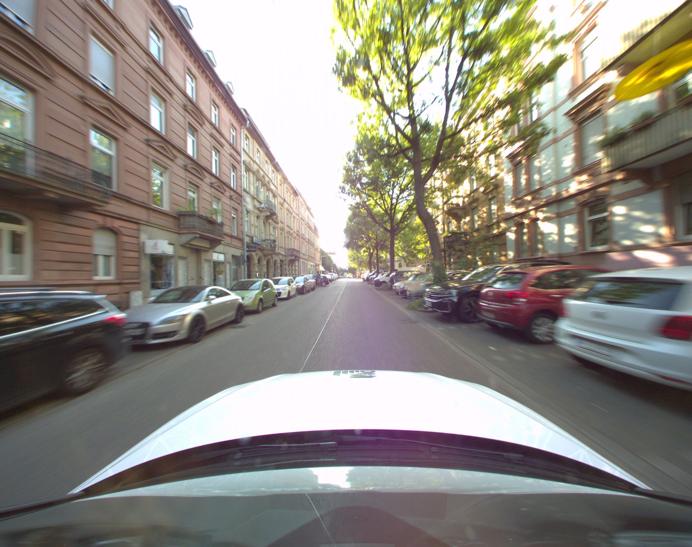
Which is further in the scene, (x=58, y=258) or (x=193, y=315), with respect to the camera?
(x=58, y=258)

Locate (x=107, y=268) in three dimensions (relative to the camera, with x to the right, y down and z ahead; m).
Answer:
(-9.83, -0.15, 10.46)

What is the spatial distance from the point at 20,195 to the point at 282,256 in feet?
90.1

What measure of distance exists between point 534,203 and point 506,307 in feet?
41.1

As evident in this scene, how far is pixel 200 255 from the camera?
16.1 meters

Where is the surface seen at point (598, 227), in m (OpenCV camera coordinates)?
(12.58, -2.20, 13.13)

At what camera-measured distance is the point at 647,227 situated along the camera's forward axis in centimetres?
930

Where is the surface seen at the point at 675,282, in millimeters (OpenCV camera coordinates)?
(3550, 116, 2832)

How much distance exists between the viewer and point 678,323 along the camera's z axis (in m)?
2.64

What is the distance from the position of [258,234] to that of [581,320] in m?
26.8

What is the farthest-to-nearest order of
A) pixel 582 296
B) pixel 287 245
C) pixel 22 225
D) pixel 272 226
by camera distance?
pixel 287 245 → pixel 272 226 → pixel 22 225 → pixel 582 296

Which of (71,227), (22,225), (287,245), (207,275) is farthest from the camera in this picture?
(287,245)

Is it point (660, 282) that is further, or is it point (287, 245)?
point (287, 245)

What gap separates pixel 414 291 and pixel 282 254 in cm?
2543

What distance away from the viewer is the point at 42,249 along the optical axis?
7.85m

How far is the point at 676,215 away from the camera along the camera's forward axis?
8.60 m

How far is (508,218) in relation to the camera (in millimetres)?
16972

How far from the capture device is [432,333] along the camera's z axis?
6.40m

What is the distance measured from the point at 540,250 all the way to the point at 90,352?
59.8ft

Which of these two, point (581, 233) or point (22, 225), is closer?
point (22, 225)

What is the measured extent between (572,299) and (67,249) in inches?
531

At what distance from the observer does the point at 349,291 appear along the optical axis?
843 inches

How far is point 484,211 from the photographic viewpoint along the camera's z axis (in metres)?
20.5
